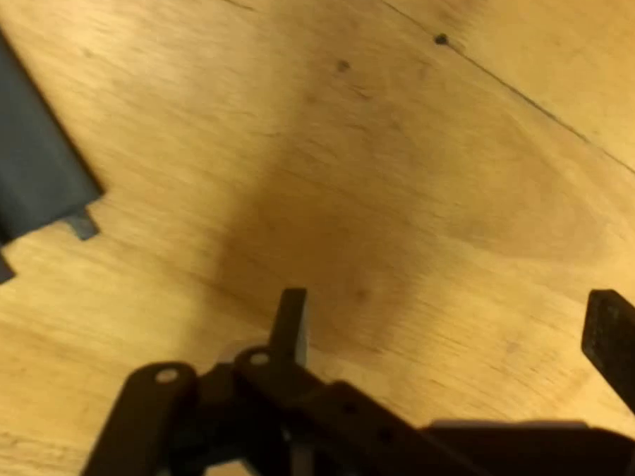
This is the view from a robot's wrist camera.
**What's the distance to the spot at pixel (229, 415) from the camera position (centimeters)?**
Approx. 11.4 centimeters

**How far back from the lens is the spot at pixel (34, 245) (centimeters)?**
Approx. 21.4 centimeters

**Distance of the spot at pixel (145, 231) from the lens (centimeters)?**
Approx. 22.2 centimeters

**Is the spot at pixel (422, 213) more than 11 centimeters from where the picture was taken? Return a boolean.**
True

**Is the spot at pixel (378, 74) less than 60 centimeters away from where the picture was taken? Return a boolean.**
True

